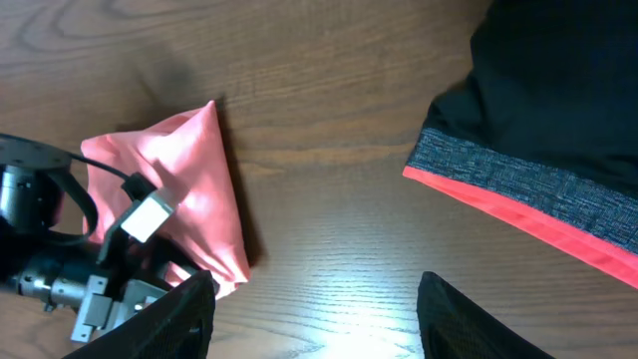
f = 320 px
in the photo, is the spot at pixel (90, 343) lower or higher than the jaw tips Lower
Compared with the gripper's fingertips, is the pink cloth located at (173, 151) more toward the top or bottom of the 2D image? Top
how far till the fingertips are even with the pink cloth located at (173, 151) Approximately 24.8 cm
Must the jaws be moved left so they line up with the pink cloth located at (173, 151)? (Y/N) Y
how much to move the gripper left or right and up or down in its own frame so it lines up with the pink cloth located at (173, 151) Left by 15.1 cm, then down by 4.4 cm
